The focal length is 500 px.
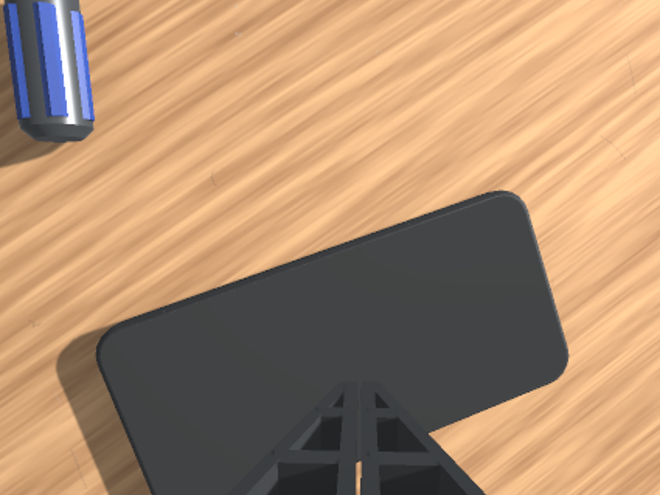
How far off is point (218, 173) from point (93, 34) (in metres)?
0.057

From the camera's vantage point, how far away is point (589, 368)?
188 millimetres

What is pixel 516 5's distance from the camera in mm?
175

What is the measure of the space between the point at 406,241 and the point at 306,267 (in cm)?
3.5

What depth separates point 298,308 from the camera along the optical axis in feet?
0.545

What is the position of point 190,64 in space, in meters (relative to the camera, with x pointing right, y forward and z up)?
(-0.046, 0.165, 0.060)

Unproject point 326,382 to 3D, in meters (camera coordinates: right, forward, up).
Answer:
(-0.001, 0.169, -0.046)

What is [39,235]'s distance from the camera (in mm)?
164

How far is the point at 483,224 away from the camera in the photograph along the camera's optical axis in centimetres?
17.1

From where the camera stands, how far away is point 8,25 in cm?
14.1

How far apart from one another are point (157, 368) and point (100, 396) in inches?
0.98

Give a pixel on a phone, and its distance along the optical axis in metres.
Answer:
(326,323), 0.168 metres

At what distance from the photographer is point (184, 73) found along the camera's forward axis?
0.541 ft

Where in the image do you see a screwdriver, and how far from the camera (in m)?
(45,42), 0.141 m

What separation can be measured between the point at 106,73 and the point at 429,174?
11.2 cm

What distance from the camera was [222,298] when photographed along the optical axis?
0.163 meters
